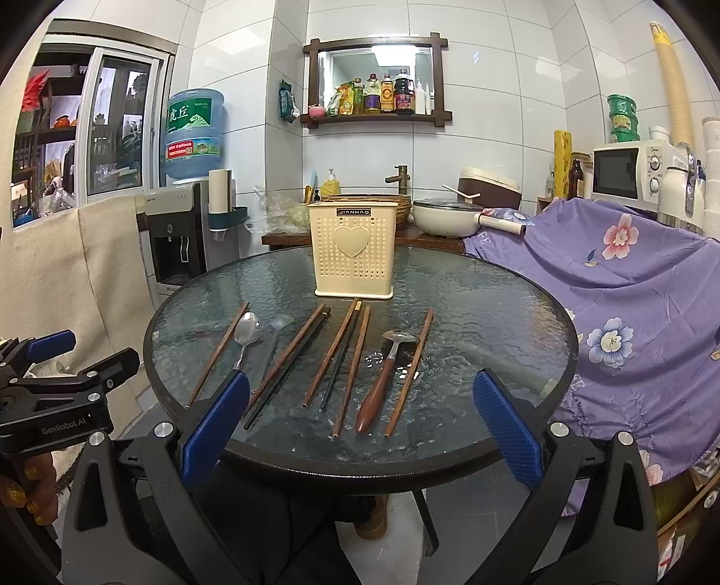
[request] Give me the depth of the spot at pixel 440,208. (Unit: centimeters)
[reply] It's roughly 93.3 centimeters from the lens.
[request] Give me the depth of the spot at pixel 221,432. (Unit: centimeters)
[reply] It's roughly 7.7 centimeters from the lens.
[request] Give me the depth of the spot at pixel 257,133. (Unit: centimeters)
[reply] It's roughly 98.4 centimeters from the lens.
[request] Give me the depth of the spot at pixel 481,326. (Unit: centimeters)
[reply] It's roughly 37.4 centimeters from the lens.
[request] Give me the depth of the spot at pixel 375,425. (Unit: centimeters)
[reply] It's roughly 21.4 centimeters from the lens.
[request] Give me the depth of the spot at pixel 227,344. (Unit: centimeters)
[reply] It's roughly 32.6 centimeters from the lens.
